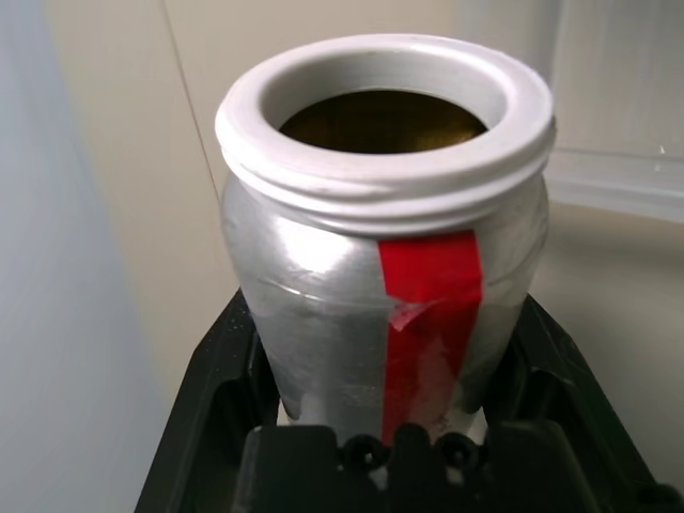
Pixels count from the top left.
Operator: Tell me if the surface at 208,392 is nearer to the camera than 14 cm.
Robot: yes
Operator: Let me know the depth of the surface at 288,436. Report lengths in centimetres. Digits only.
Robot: 6.4
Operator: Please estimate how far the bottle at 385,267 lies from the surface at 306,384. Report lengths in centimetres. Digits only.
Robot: 3.1
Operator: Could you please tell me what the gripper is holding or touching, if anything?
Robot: It appears to be holding a silver jar-like container with a white rim.
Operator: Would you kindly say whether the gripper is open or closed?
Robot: The gripper's black jaws are open, spread apart around an object.
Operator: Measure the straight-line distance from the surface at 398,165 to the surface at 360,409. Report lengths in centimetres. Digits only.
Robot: 4.5
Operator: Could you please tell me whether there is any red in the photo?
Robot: Yes, there is a vertical red strip on the silver container.
